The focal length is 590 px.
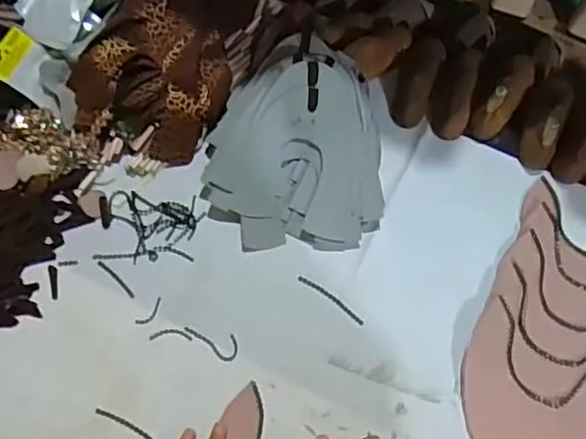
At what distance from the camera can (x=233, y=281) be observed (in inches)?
26.36

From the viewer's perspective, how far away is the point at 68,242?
0.686 metres

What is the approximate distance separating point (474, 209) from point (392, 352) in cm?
19.9

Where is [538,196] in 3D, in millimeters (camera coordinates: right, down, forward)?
(290, -28, 701)

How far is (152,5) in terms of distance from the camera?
2.403 feet

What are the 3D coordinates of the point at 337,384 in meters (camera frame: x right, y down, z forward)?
(0.047, 0.174, 0.623)

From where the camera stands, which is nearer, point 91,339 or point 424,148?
point 91,339

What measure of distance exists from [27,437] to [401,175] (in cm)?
49.8

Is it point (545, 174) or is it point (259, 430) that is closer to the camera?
point (259, 430)

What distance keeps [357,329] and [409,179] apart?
0.638 feet

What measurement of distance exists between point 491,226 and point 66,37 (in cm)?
58.0

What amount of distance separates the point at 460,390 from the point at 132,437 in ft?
1.113

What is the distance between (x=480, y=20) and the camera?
0.863 metres

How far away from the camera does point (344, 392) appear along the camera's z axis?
2.036 ft

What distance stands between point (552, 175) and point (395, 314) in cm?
26.4

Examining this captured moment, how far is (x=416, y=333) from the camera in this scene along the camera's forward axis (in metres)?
0.642

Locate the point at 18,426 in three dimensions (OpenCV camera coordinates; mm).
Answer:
(-278, 210, 601)

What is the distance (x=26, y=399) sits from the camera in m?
0.615

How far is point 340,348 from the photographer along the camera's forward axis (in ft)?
2.099

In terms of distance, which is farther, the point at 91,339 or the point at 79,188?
the point at 79,188

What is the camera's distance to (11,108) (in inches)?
28.01
